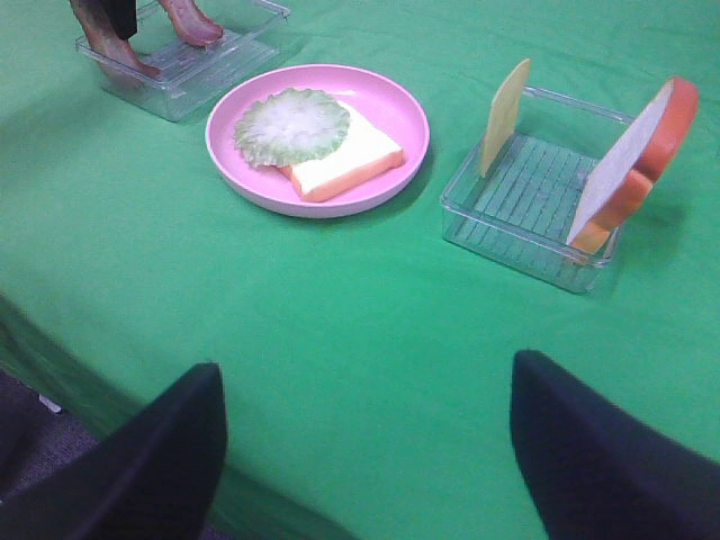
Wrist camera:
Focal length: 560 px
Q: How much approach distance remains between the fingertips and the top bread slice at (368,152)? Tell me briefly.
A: Close to 16.0 inches.
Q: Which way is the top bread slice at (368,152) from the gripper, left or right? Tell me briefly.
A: Looks like right.
